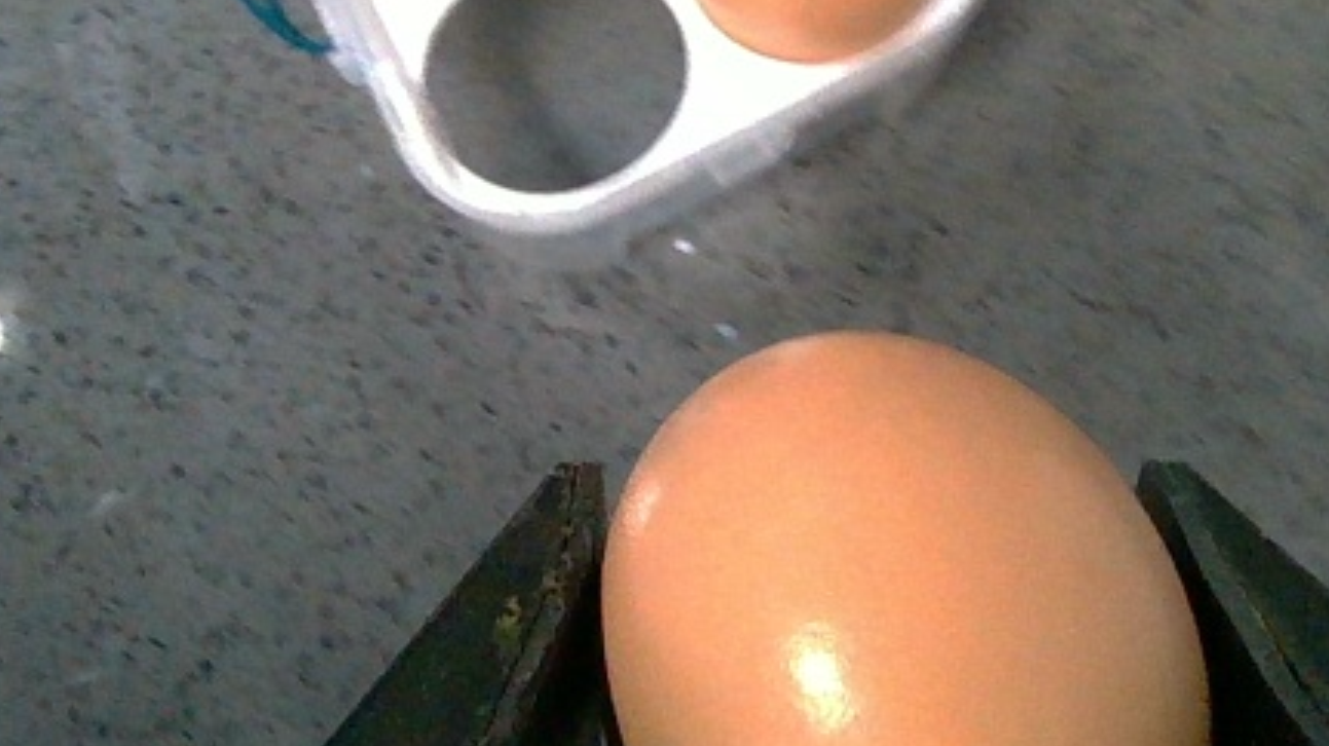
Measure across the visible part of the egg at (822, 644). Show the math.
Physical span: about 3.9 cm
Endpoints: (605, 644), (1197, 644)
Apparent span = 1197 - 605 = 592 px
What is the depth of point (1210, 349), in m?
0.210
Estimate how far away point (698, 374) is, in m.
0.209
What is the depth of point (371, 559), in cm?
19.9
